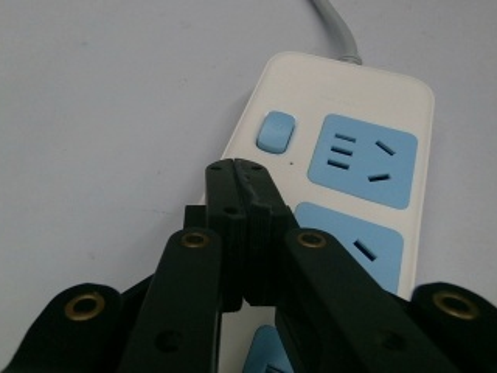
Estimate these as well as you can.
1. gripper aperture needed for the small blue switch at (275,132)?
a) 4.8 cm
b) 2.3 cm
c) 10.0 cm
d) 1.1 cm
d
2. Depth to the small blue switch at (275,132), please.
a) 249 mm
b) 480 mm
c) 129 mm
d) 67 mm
c
